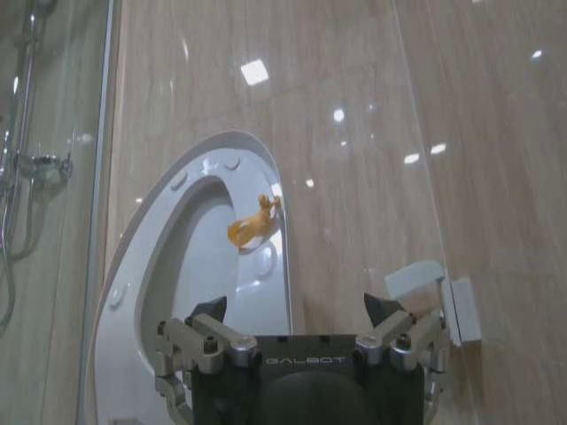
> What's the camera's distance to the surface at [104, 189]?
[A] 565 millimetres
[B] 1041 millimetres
B
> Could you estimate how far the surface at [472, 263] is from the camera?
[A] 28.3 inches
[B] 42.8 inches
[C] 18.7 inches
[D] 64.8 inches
C
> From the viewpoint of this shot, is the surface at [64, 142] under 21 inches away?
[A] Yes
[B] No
B
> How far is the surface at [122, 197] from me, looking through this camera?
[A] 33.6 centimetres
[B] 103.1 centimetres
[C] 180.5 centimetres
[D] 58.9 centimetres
B
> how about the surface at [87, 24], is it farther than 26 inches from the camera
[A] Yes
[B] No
A
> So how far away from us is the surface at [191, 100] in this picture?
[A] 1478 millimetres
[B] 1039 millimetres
B
